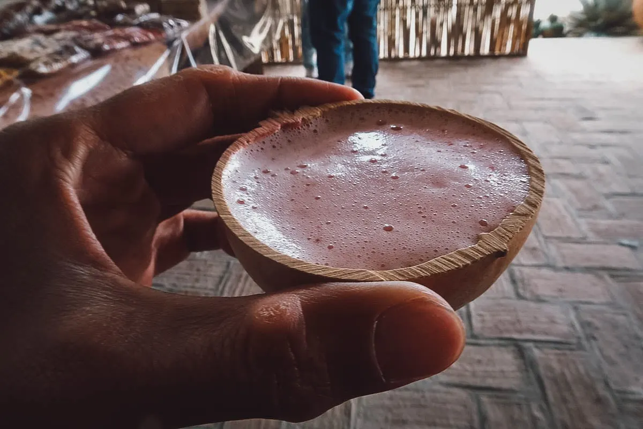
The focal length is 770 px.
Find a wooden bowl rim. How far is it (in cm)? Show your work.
Location: (412, 272)
Edges: (214, 190), (536, 213)
Apparent span = sqrt((536 - 214)^2 + (213 - 190)^2) = 323 px
Physical span: about 9.8 cm
Depth = focal length * physical span / apparent span = 770 * 9.8 / 323 = 23.4 cm
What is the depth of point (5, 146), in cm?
25.5
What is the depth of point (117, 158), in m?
0.288
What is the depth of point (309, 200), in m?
0.257
